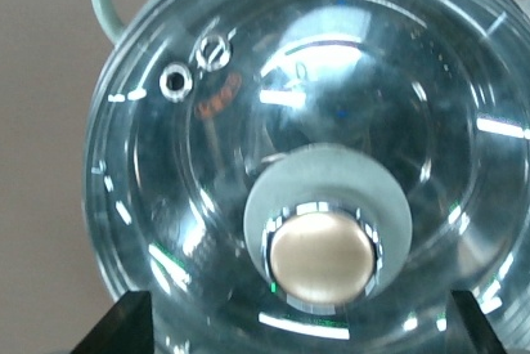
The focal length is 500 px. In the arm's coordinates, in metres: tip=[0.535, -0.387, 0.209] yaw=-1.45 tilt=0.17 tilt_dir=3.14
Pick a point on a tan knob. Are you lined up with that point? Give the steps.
Tan knob: pixel (323, 258)
Spot straight below the gripper: (304, 273)
Offset right in the image ≈ 0.007 m
Offset up in the image ≈ 0.006 m
Image right, in the arm's axes = (cos(yaw), sin(yaw)) = (cos(-1.45), sin(-1.45)) = (0.121, -0.993)
Image up, in the arm's axes = (-sin(yaw), cos(yaw)) = (0.993, 0.121)
Move = offset right × image right + offset up × image up = 0.007 × (0.121, -0.993) + 0.006 × (0.993, 0.121) = (0.007, -0.006) m
New position = tip + move = (0.535, -0.387) + (0.007, -0.006) = (0.542, -0.393) m
Length of the move = √(0.007² + (-0.006)²) = 0.009 m
Lined up (within 0.02 m)? 0.009 < 0.02, so yes
